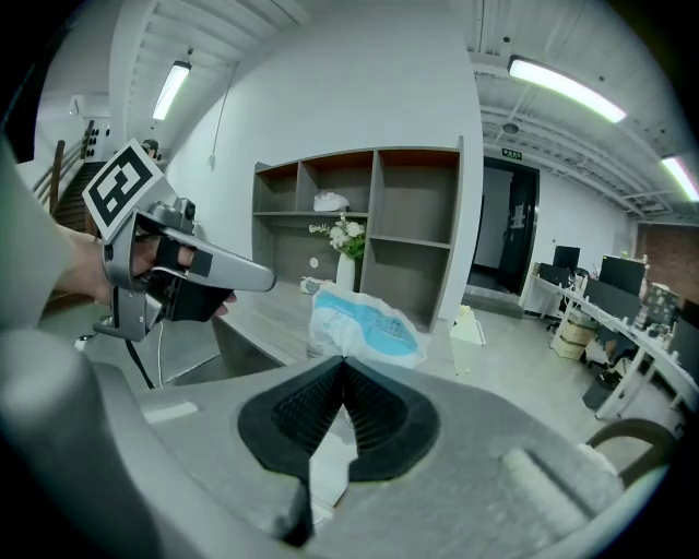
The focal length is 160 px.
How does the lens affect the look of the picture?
Fisheye distortion with dark corners
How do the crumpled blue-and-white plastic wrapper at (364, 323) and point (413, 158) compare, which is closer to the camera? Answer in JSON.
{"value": "crumpled blue-and-white plastic wrapper at (364, 323)"}
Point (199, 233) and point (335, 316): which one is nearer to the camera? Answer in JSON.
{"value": "point (335, 316)"}
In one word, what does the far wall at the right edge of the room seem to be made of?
Brick
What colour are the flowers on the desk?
White
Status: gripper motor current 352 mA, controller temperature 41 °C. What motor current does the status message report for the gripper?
The reported gripper motor current is 352 mA.
